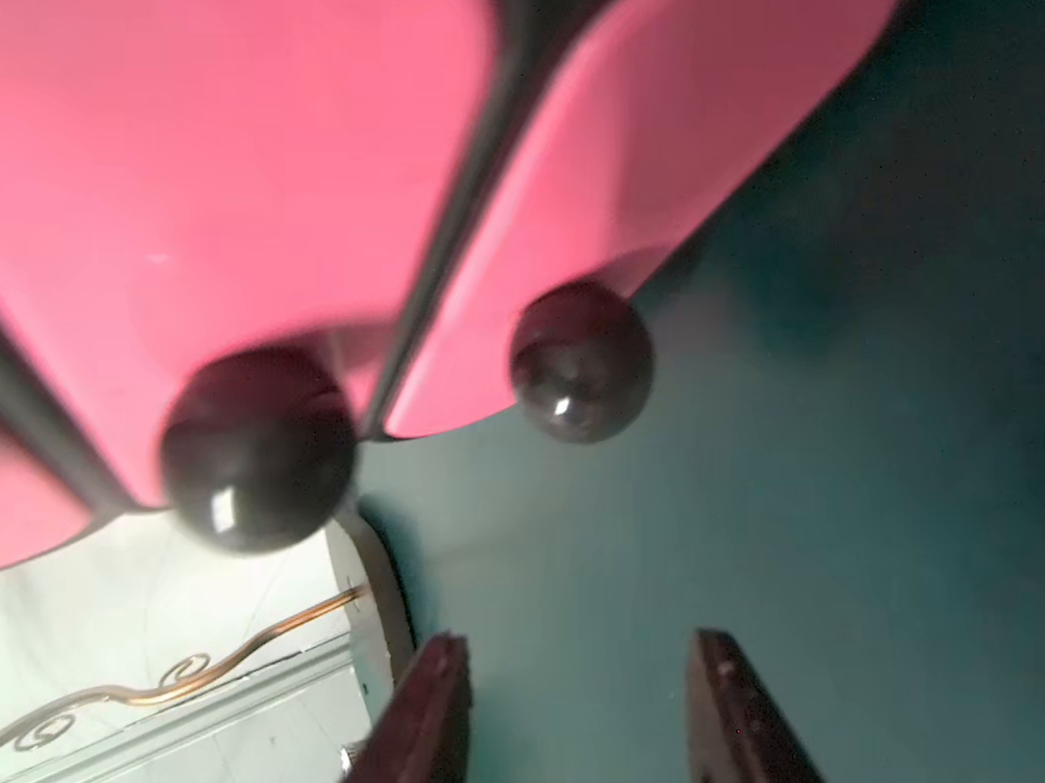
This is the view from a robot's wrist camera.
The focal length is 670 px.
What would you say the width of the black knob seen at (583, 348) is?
~27 mm

